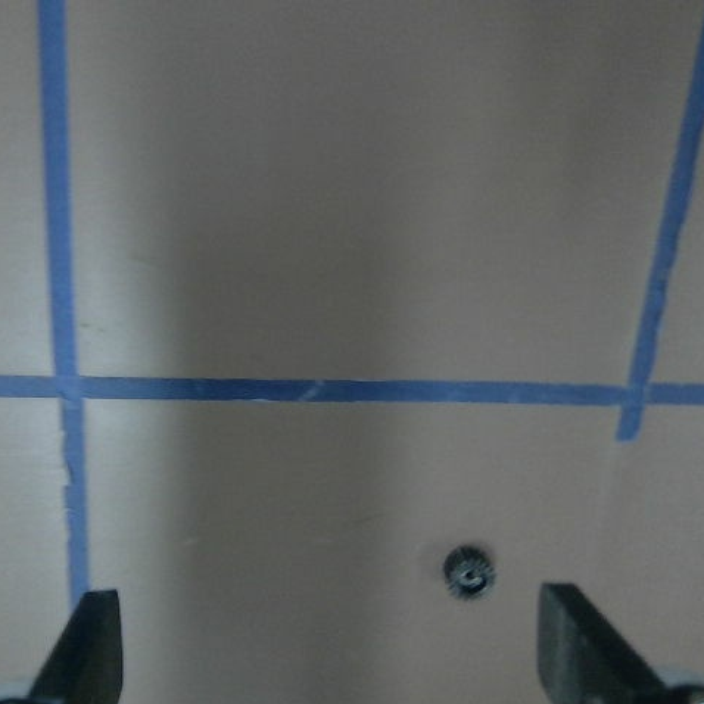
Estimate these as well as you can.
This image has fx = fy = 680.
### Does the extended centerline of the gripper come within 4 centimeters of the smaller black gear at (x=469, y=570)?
no

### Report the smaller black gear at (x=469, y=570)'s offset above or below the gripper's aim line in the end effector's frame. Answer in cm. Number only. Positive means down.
6.0

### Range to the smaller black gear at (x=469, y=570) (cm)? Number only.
31.8

